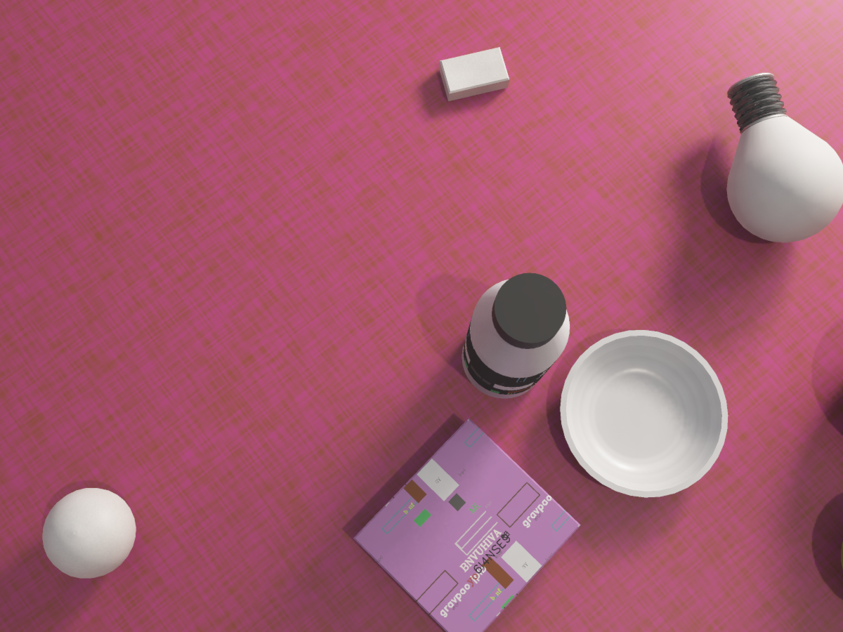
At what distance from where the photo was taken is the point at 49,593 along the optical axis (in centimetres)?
48.5

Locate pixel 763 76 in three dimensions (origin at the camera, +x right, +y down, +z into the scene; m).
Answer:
(0.179, -0.125, 0.510)

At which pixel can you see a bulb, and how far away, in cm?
[779,168], 48.3 cm

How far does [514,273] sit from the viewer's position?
526mm

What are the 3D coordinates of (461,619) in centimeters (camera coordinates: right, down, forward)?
(1.9, 14.4, 46.2)

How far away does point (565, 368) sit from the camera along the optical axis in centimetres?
51.5

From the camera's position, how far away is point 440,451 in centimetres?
47.9

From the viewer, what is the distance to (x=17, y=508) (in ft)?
1.622

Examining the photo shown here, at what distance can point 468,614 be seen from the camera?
18.21 inches

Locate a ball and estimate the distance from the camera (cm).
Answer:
(88,533), 45.1 cm

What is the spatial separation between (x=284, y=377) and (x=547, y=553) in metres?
0.161

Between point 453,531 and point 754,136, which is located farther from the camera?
point 754,136

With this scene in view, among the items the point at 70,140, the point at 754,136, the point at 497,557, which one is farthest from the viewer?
the point at 70,140

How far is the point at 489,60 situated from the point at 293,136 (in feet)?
0.385

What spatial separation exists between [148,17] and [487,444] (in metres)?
0.310

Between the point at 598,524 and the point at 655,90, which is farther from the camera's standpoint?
the point at 655,90

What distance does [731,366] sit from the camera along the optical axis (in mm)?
517

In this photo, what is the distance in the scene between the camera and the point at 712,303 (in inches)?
20.63

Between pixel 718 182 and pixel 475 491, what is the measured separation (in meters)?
0.220
